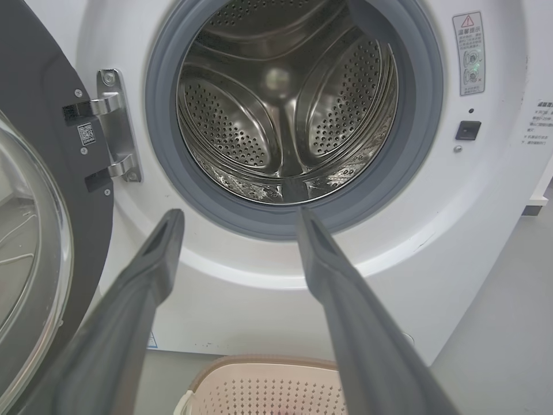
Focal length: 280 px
Q1. Let me know the depth of pixel (237, 103). Roughly is fine. Reply in plain English.
A1. 68 cm or so.

Q2. Using depth, how far is pixel (262, 75) from the drum at pixel (281, 109)? Roughly is fine. Reply in plain English. If something is missing from the image, reply 'n/a'.
A2. About 9 cm.

Q3. Estimate the distance that separates pixel (4, 77) and pixel (325, 141). Roughly is fine. Reply in plain English.
A3. It comes to 66 cm.

